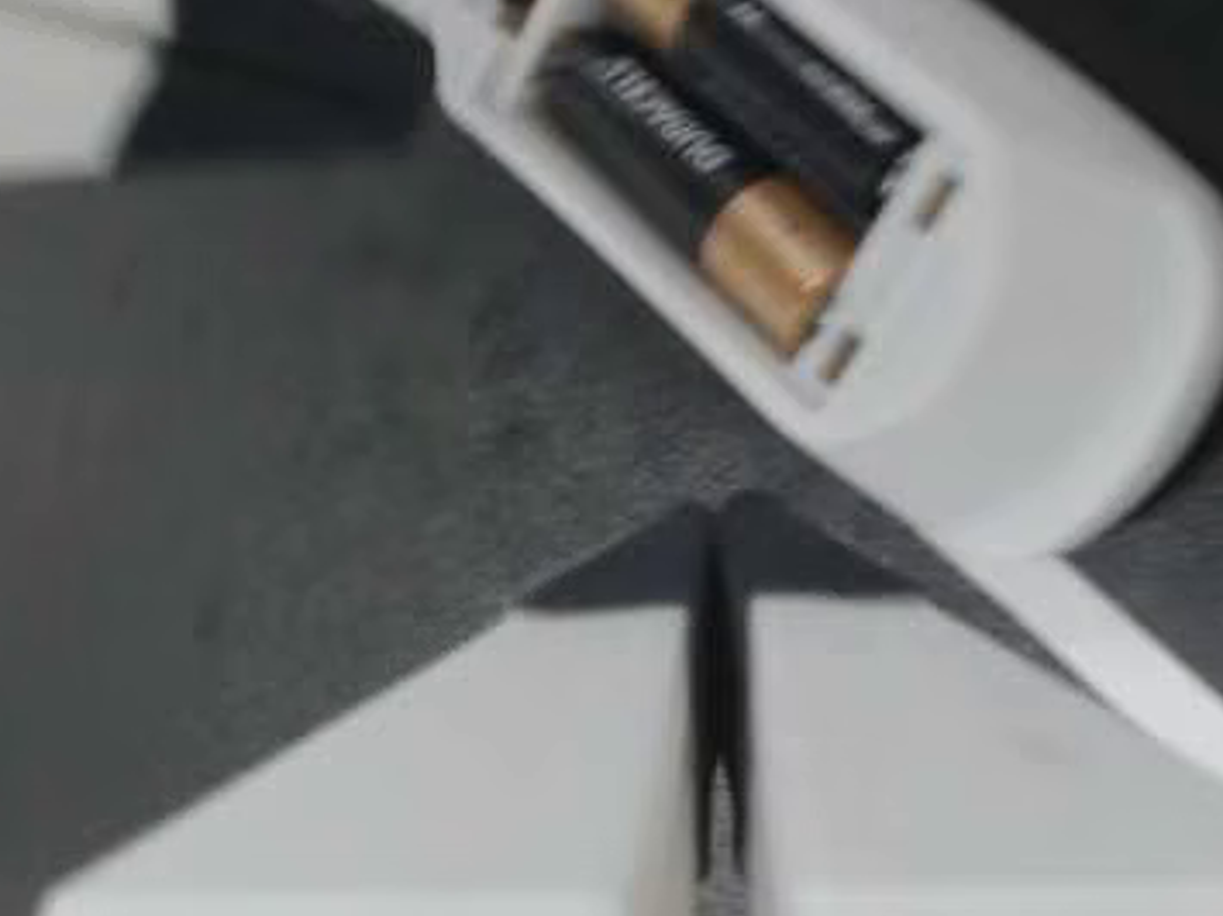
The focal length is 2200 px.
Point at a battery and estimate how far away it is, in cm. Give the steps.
Position in the image: (725, 43)
Opposite edges: (707, 105), (780, 18)
Apparent size = sqrt((780 - 707)^2 + (105 - 18)^2) = 114 px
True size ≈ 1.3 cm
Distance from the camera = focal length * true size / apparent size = 2200 * 1.3 / 114 = 25.1 cm
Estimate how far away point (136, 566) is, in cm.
35.1
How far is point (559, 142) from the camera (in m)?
0.259
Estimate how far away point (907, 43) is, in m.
0.225
